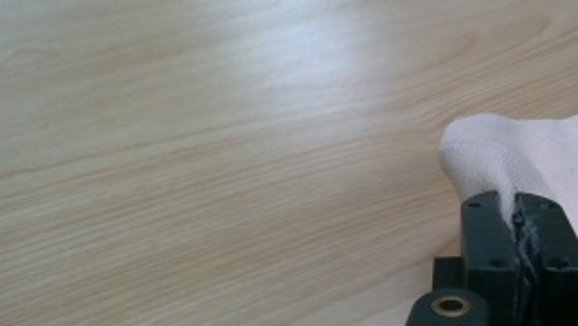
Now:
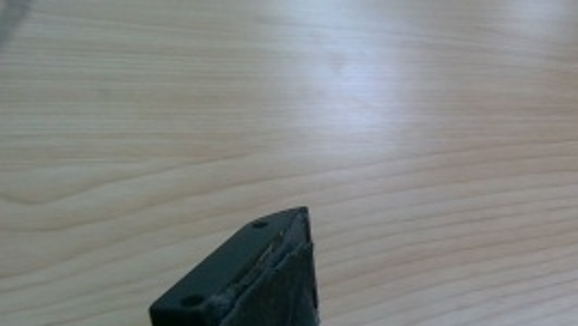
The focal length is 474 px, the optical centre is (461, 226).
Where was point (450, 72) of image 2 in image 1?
[216, 197]
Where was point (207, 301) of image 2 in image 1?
on the gripper
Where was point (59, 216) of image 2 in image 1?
out of view
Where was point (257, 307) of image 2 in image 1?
on the gripper
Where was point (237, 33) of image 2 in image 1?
out of view
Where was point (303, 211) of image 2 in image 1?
on the gripper
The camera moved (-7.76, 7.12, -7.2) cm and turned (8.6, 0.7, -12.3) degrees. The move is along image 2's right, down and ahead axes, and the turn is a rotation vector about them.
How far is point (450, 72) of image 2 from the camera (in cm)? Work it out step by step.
Same point in image 1: (216, 197)
Lens distortion: small
Without the rotation = (216, 197) rotated by (-8.6, -0.7, 12.3) degrees = (214, 215)
Shift in x = 214 - 450 = -236 px
Pixels from centre = 214 - 461 = -247 px
Depth = (focal length * move right - pixels from centre * move ahead) / shift = (474 * (-7.76) - (-247) * (-7.2)) / (-236) = (-3678.24 - 1778.4) / (-236) = -5456.64 / (-236) = 23.1 cm
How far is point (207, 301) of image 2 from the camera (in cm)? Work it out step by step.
Same point in image 1: it moves with the camera, so can't triangulate
Depth by eye ≈ 6.2 cm
